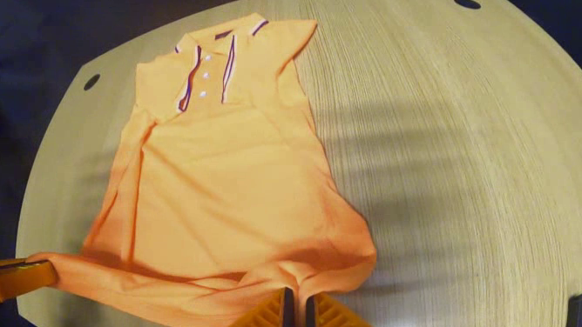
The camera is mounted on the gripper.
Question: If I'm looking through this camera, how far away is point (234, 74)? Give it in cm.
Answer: The estimated depth of point (234, 74) from the camera is 35.1 cm.

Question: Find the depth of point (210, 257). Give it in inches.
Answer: Point (210, 257) has a depth from the camera of 9.3 in.

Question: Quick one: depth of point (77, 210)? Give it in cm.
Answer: Point (77, 210) has a depth from the camera of 31.3 cm.

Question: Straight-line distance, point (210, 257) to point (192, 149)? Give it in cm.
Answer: Between point (210, 257) and point (192, 149), the distance is 14.0 cm.

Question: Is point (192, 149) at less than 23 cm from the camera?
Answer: No.

